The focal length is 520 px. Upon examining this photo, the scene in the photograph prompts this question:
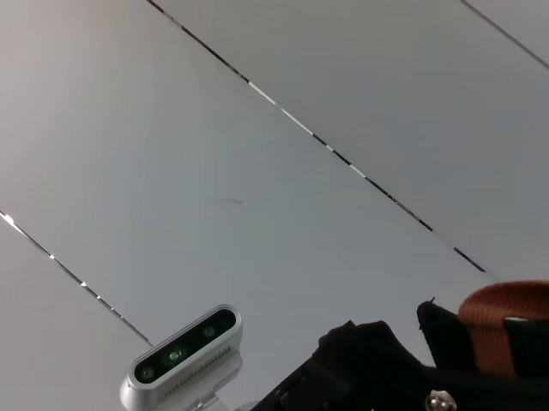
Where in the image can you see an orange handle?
(506, 316)

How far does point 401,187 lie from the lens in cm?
76.7

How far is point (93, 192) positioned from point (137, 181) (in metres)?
0.064

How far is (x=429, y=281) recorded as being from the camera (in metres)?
0.778

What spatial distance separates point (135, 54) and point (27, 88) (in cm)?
16.2

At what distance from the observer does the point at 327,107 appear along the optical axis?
2.442 feet

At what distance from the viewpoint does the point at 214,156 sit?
0.776 meters

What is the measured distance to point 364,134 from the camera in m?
0.740

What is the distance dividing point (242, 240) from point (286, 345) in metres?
0.164

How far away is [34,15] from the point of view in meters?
0.787

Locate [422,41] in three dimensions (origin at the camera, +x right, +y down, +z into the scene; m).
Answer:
(0.162, -0.189, 0.596)

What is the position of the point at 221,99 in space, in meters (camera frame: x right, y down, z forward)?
(-0.089, -0.163, 0.789)

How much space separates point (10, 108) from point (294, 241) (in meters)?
0.456

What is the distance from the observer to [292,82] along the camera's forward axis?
0.750 meters

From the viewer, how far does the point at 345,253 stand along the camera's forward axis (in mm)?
773
